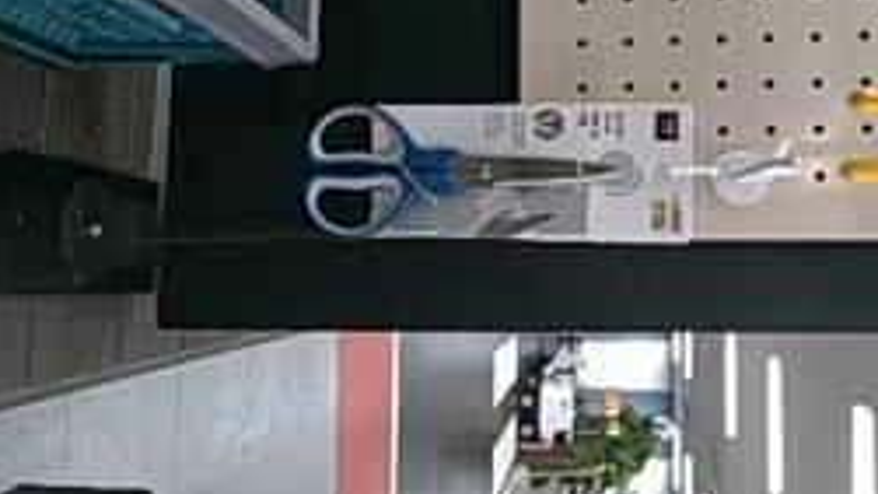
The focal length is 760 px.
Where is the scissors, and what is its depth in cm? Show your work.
Position in the image: (365, 187)
Edges: (316, 171), (617, 171)
Apparent size = 617 - 316 = 301 px
Actual size ~ 16.6 cm
Depth = focal length * actual size / apparent size = 760 * 16.6 / 301 = 41.9 cm
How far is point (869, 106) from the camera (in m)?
0.38
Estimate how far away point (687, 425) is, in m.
3.48
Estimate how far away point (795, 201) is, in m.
0.47
